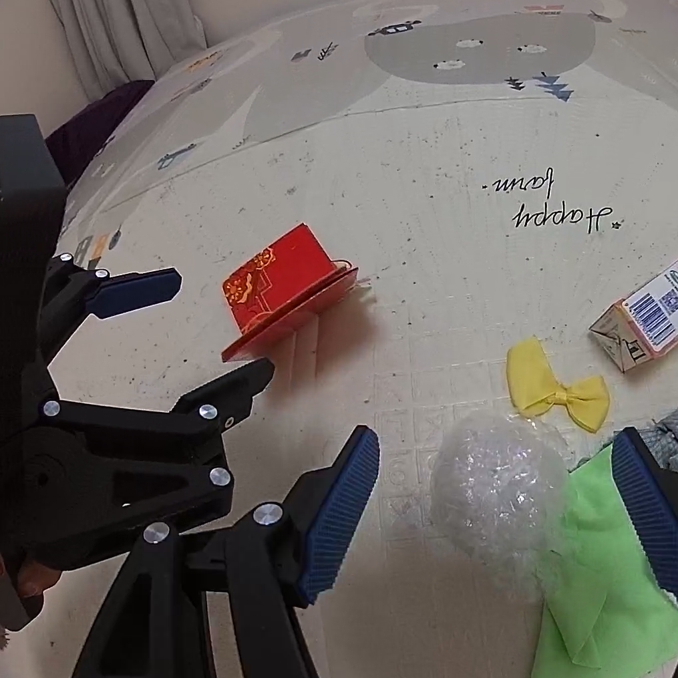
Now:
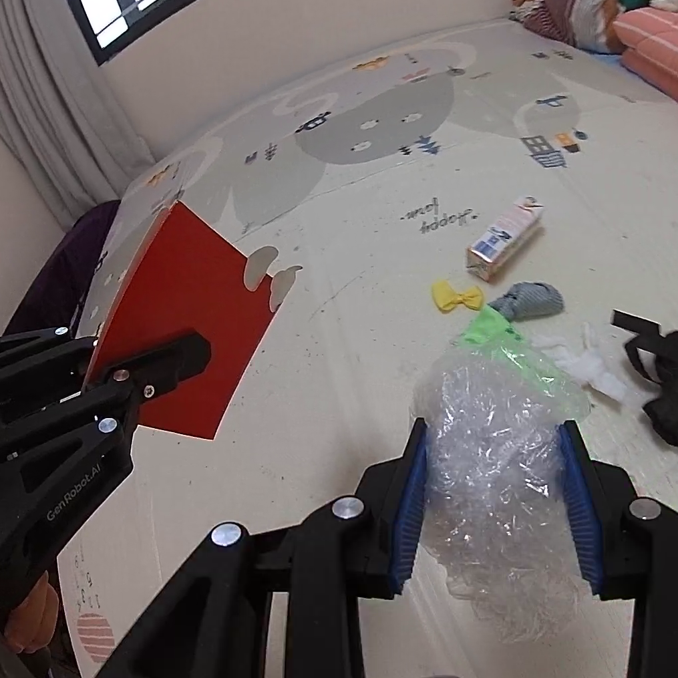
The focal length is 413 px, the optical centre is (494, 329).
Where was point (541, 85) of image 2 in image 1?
out of view
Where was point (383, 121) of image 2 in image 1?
[489, 44]
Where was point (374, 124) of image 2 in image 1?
[476, 44]
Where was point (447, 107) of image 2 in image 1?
[585, 51]
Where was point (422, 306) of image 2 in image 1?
[479, 386]
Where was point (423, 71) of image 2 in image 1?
[555, 7]
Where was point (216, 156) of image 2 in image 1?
[264, 49]
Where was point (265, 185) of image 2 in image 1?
[299, 89]
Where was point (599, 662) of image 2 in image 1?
out of view
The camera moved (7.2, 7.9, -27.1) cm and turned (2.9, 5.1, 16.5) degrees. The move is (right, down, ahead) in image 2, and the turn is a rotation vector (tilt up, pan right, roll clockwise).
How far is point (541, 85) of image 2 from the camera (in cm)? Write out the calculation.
Same point in image 1: out of view, so can't triangulate
Depth by eye ≈ 81.5 cm
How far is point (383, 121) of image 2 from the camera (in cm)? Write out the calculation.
Same point in image 1: (489, 44)
Lens distortion: too large to triangulate
Depth by eye ≈ 79.5 cm
